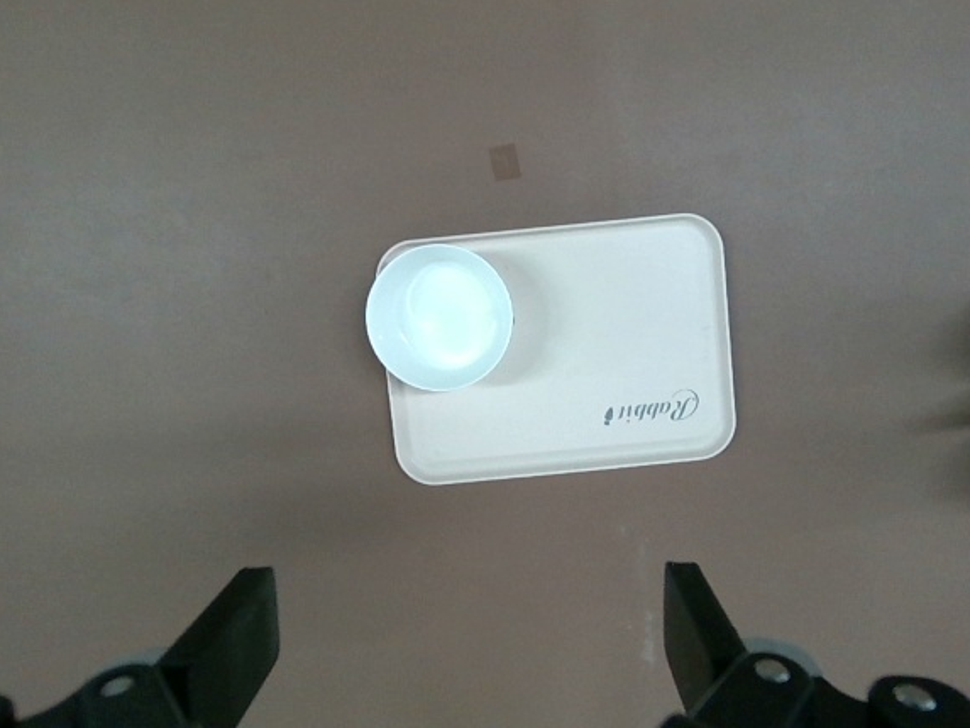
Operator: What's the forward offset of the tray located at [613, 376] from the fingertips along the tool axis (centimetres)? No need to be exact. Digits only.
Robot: 43
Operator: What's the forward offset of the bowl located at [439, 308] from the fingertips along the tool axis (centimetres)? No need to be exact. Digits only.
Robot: 41
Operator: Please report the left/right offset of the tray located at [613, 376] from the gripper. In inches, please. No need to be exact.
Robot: right: 4
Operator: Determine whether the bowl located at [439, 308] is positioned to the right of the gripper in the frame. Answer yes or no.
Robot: no
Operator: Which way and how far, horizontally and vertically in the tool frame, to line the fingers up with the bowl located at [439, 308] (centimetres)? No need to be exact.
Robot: left: 6 and up: 4
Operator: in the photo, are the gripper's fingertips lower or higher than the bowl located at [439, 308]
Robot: lower
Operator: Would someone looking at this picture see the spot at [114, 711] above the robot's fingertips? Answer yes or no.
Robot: no
